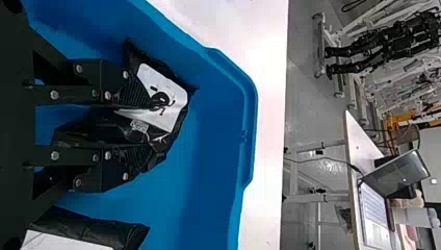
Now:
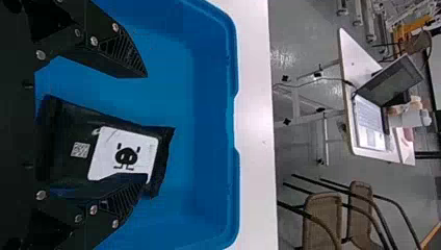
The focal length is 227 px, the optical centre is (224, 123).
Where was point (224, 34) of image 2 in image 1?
[242, 101]
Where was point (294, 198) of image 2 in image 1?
out of view
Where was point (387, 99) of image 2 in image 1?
[392, 191]
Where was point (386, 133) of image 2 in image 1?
[391, 230]
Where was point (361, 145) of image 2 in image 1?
[368, 242]
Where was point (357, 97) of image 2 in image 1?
[363, 185]
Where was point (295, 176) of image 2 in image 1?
out of view
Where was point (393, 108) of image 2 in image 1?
[397, 201]
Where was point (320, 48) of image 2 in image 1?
[318, 124]
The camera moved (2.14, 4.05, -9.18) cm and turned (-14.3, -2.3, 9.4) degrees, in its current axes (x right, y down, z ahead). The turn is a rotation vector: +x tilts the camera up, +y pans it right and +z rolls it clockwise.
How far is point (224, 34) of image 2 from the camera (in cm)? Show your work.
In image 1: (242, 101)
Lens distortion: small
Corrected for the turn = (242, 101) rotated by (14.3, 2.3, -9.4) degrees = (244, 37)
Disparity in x = 244 - 224 = 20 px
Pixels from centre = 244 - 224 = 20 px
Depth = (focal length · move right - pixels from centre · move ahead) / disparity = (227 · 2.14 - 20 · (-9.18)) / 20 = (485.78 - (-183.6)) / 20 = 669.38 / 20 = 33.5 cm
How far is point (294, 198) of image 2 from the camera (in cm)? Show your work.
In image 1: out of view, so can't triangulate
Estimated depth ≈ 182.3 cm
